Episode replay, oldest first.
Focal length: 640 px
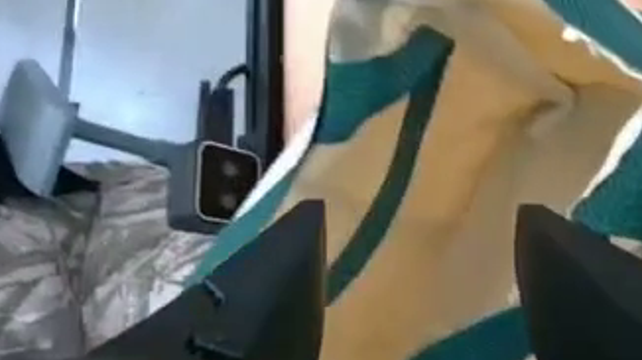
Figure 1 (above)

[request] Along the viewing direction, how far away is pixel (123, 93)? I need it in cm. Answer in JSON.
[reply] {"answer_cm": 199.3}
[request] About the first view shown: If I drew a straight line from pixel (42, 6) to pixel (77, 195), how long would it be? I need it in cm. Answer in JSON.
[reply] {"answer_cm": 200.2}
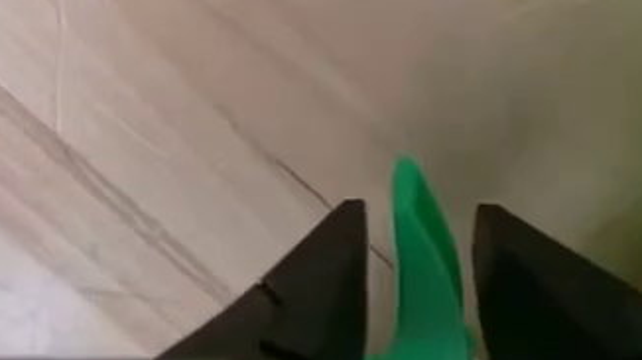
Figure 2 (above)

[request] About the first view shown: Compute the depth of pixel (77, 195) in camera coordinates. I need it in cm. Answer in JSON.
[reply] {"answer_cm": 70.4}
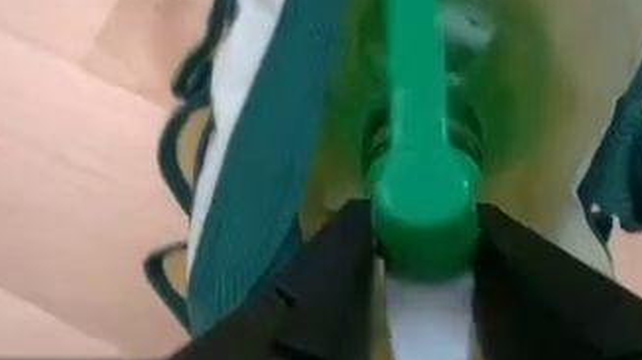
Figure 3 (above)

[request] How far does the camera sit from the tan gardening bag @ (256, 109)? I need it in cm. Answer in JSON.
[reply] {"answer_cm": 12.0}
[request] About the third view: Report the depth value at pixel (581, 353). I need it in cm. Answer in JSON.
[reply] {"answer_cm": 6.3}
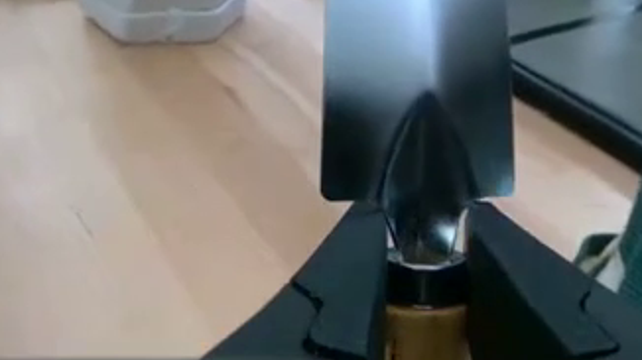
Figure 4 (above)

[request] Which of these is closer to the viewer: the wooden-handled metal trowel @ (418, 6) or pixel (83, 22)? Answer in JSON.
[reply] {"answer": "wooden-handled metal trowel @ (418, 6)"}
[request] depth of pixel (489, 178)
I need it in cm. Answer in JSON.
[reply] {"answer_cm": 10.2}
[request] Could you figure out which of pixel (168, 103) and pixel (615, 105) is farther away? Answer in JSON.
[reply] {"answer": "pixel (615, 105)"}
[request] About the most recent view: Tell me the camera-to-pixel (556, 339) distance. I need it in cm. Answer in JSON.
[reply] {"answer_cm": 6.3}
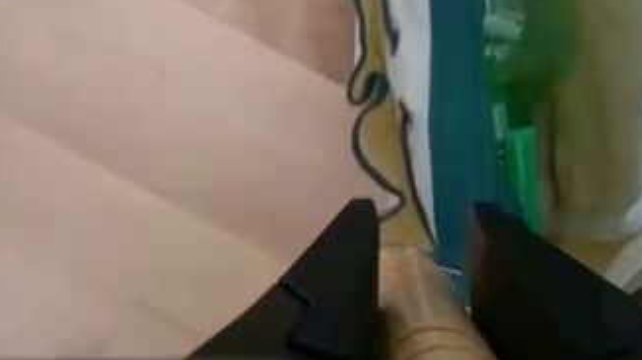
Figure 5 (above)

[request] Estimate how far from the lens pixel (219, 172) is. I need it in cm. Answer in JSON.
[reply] {"answer_cm": 32.5}
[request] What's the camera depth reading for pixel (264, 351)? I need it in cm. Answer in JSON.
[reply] {"answer_cm": 6.2}
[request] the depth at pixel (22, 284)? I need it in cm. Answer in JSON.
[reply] {"answer_cm": 31.9}
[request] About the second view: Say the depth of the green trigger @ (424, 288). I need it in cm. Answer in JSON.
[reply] {"answer_cm": 11.4}
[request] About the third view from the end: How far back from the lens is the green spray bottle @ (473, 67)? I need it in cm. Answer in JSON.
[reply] {"answer_cm": 13.7}
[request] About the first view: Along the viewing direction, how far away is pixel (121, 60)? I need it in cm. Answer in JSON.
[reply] {"answer_cm": 202.8}
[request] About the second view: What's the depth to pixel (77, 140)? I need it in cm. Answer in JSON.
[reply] {"answer_cm": 11.5}
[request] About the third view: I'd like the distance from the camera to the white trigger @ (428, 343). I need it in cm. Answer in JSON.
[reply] {"answer_cm": 10.1}
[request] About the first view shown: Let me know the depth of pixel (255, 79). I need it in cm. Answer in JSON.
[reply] {"answer_cm": 40.0}
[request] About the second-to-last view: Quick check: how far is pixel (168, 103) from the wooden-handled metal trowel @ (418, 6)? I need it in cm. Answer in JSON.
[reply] {"answer_cm": 34.2}
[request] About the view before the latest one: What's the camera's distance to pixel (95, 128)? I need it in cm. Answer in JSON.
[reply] {"answer_cm": 39.6}
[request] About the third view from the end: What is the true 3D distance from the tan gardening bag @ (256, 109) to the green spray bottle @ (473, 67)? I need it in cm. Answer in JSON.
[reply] {"answer_cm": 5.0}
